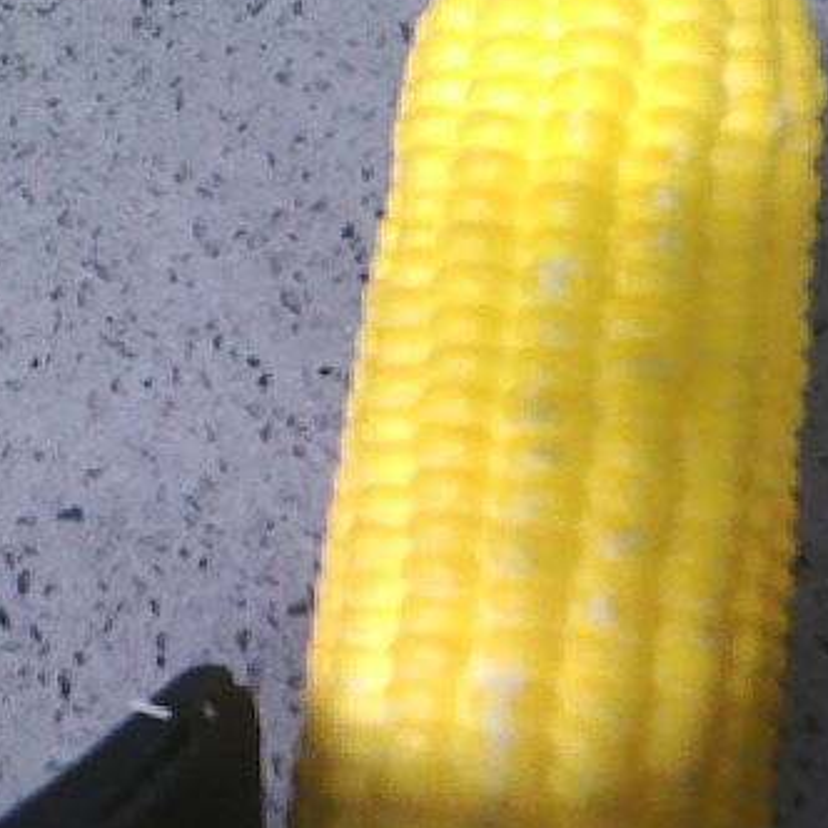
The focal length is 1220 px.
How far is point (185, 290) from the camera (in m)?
0.163
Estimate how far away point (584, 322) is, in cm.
11.4
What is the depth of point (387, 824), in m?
0.103
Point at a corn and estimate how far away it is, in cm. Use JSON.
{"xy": [547, 657], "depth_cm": 10.7}
